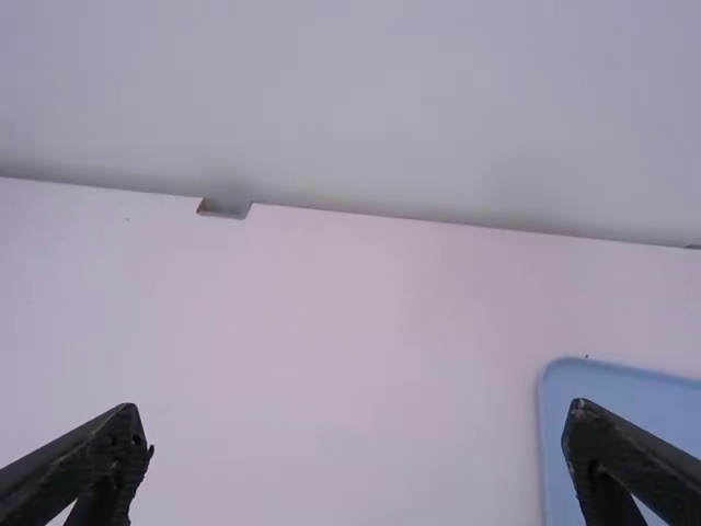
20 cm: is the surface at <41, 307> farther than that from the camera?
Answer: Yes
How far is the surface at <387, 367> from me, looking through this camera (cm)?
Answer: Somewhere near 39.5 cm.
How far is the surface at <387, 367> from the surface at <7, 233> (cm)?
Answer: About 47.6 cm apart.
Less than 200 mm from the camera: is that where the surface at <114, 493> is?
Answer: Yes
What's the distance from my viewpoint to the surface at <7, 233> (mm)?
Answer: 507 mm.
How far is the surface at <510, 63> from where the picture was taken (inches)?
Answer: The surface at <510, 63> sits about 15.4 in away.
